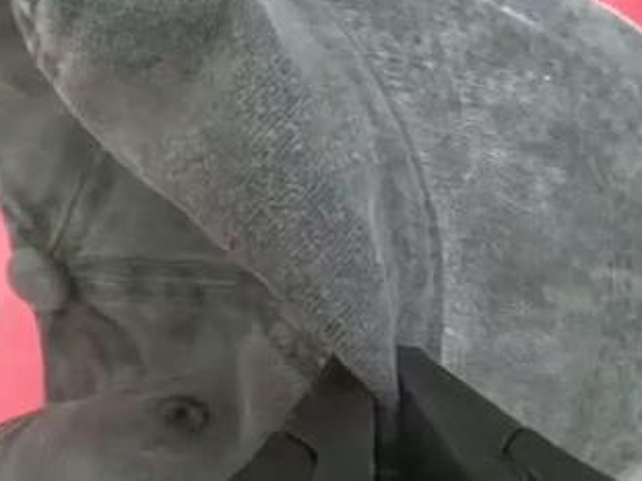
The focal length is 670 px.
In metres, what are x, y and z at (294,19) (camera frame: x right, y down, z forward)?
(-0.004, -0.034, 0.103)

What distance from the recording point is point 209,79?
0.305 ft

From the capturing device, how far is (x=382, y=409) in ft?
0.29

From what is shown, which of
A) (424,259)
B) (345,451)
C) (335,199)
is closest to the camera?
(345,451)

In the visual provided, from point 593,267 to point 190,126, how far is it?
78 mm

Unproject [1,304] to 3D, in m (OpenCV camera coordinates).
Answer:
(-0.102, 0.020, 0.209)

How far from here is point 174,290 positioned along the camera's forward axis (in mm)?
120

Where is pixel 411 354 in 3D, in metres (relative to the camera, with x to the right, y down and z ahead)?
(0.014, 0.017, 0.102)

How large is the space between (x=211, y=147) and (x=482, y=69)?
54 mm

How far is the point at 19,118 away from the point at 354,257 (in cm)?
7.1

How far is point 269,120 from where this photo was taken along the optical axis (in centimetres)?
9.1

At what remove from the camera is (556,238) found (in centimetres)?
12.3

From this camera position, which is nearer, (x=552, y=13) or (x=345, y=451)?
(x=345, y=451)

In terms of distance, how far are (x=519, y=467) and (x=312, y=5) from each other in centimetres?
7.8

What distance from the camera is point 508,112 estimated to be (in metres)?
0.12

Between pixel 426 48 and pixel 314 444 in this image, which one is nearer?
pixel 314 444

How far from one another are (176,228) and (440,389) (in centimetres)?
5.6

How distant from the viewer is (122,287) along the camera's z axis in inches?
4.83

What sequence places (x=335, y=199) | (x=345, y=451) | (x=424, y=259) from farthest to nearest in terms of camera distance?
(x=424, y=259), (x=335, y=199), (x=345, y=451)

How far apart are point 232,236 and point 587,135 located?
7.1 centimetres

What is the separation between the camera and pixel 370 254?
0.09 metres

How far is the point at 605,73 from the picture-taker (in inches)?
4.87
